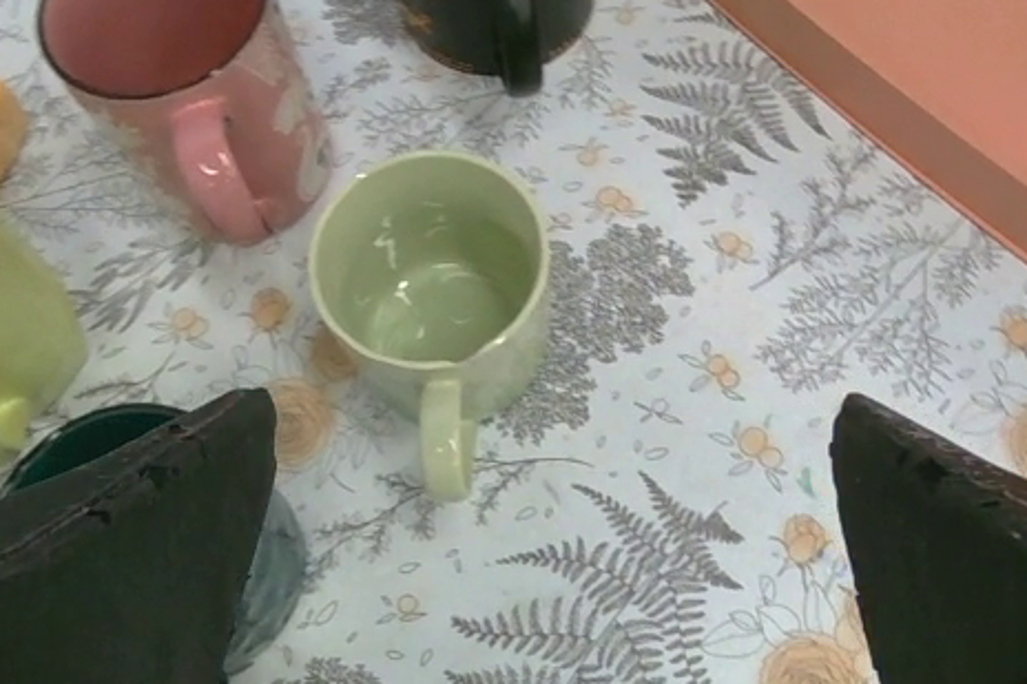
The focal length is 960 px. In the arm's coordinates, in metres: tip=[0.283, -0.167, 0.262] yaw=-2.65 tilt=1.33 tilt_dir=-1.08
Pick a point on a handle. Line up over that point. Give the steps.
Handle: pixel (448, 432)
Spot straight below the gripper: (563, 624)
Gap right in the image ≈ -0.039 m
Gap up in the image ≈ 0.053 m
Image right, in the arm's axes = (cos(yaw), sin(yaw)) = (cos(-2.65), sin(-2.65)) = (-0.882, -0.472)
Image up, in the arm's axes = (-sin(yaw), cos(yaw)) = (0.472, -0.882)
Move = gap right × image right + gap up × image up = -0.039 × (-0.882, -0.472) + 0.053 × (0.472, -0.882) = (0.059, -0.028) m
New position = tip + move = (0.283, -0.167) + (0.059, -0.028) = (0.342, -0.195) m
Length of the move = √(0.059² + (-0.028)²) = 0.065 m
Already lined up (within 0.02 m)? 0.065 ≥ 0.02, so no
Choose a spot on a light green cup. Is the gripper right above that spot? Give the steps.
Light green cup: pixel (428, 255)
Spot straight below the gripper: (563, 624)
Gap right in the image ≈ -0.059 m
Gap up in the image ≈ 0.151 m
Image right, in the arm's axes = (cos(yaw), sin(yaw)) = (cos(-2.65), sin(-2.65)) = (-0.882, -0.472)
Image up, in the arm's axes = (-sin(yaw), cos(yaw)) = (0.472, -0.882)
Move = gap right × image right + gap up × image up = -0.059 × (-0.882, -0.472) + 0.151 × (0.472, -0.882) = (0.123, -0.105) m
New position = tip + move = (0.283, -0.167) + (0.123, -0.105) = (0.406, -0.272) m
Length of the move = √(0.123² + (-0.105)²) = 0.162 m
Lined up (within 0.02 m)? 0.162 ≥ 0.02, so no
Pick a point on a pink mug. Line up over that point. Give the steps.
Pink mug: pixel (167, 49)
Spot straight below the gripper: (563, 624)
Gap right in the image ≈ -0.163 m
Gap up in the image ≈ 0.215 m
Image right, in the arm's axes = (cos(yaw), sin(yaw)) = (cos(-2.65), sin(-2.65)) = (-0.882, -0.472)
Image up, in the arm's axes = (-sin(yaw), cos(yaw)) = (0.472, -0.882)
Move = gap right × image right + gap up × image up = -0.163 × (-0.882, -0.472) + 0.215 × (0.472, -0.882) = (0.245, -0.113) m
New position = tip + move = (0.283, -0.167) + (0.245, -0.113) = (0.528, -0.280) m
Length of the move = √(0.245² + (-0.113)²) = 0.270 m
Already lined up (within 0.02 m)? 0.270 ≥ 0.02, so no
